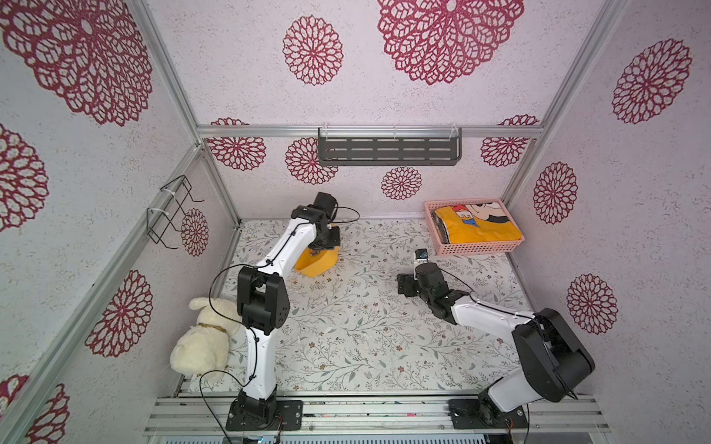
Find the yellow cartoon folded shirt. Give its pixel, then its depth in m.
(474, 223), 1.120 m
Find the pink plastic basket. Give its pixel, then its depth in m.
(441, 248), 1.070 m
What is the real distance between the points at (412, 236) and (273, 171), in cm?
63.4
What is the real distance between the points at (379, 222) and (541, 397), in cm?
86.6
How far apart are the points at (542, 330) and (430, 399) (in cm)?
43.0
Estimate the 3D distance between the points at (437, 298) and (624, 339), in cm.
48.0
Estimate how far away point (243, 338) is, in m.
0.899
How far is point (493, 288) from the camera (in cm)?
102.1
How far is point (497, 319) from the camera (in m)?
0.538
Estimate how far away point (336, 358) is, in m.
0.861
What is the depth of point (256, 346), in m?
0.596
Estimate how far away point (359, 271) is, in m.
1.068
